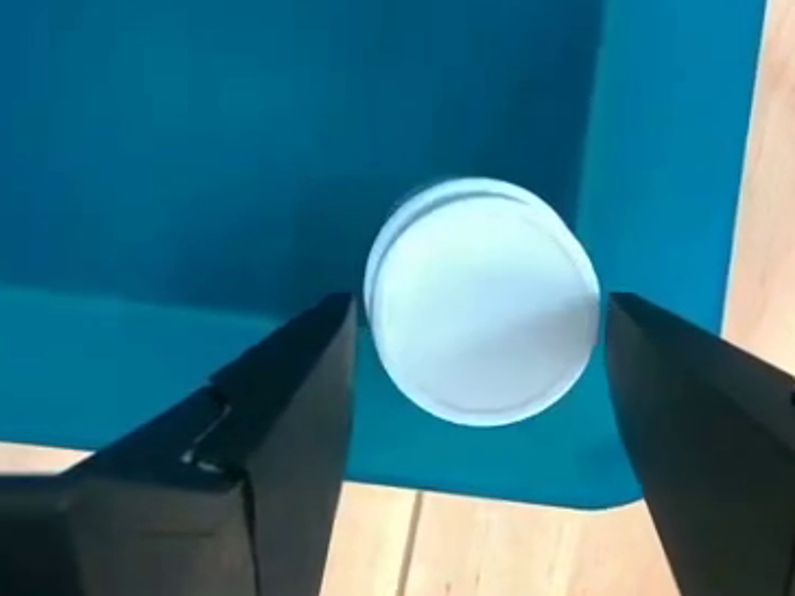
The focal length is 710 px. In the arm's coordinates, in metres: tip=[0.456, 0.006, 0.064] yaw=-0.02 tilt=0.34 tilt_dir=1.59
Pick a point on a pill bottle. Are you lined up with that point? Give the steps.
Pill bottle: at (481, 302)
Where the gripper would land: (497, 329)
Error right in the image ≈ -0.003 m
Error up in the image ≈ 0.005 m
Image right, in the arm's axes = (cos(yaw), sin(yaw)) = (cos(-0.02), sin(-0.02)) = (1.000, -0.020)
Image up, in the arm's axes = (-sin(yaw), cos(yaw)) = (0.020, 1.000)
Move = error right × image right + error up × image up = -0.003 × (1.000, -0.020) + 0.005 × (0.020, 1.000) = (-0.003, 0.005) m
Goal = tip + move = (0.456, 0.006) + (-0.003, 0.005) = (0.453, 0.011) m
Distance to move = √((-0.003)² + 0.005²) = 0.006 m
Lined up (within 0.02 m)? 0.006 < 0.02, so yes
